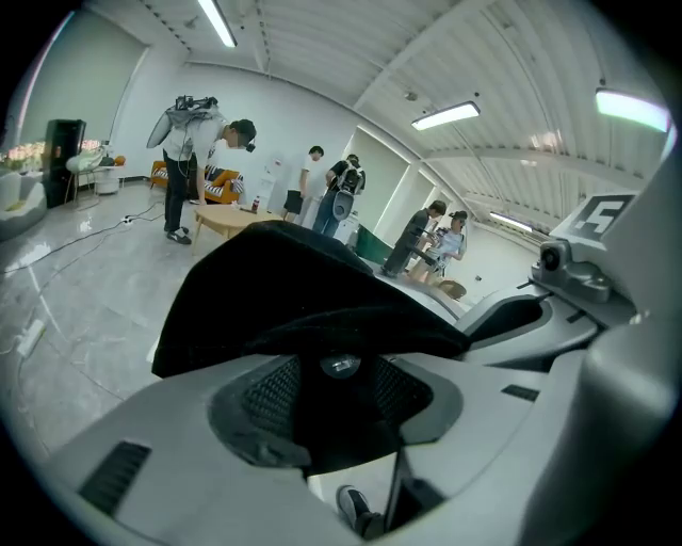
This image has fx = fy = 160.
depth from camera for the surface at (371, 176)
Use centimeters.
About 340.6 cm
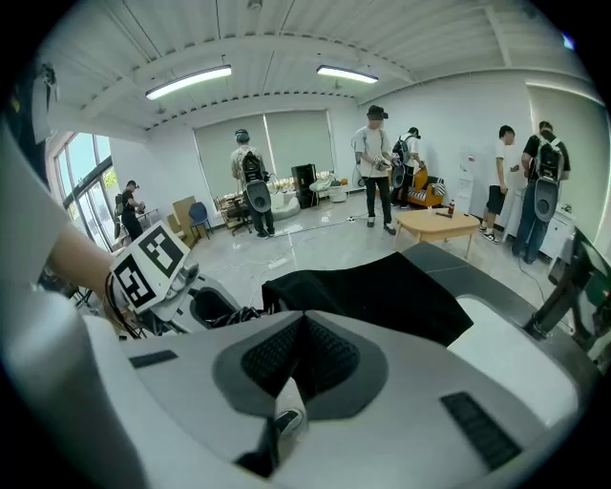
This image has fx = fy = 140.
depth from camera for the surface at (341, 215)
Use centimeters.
About 283.3 cm
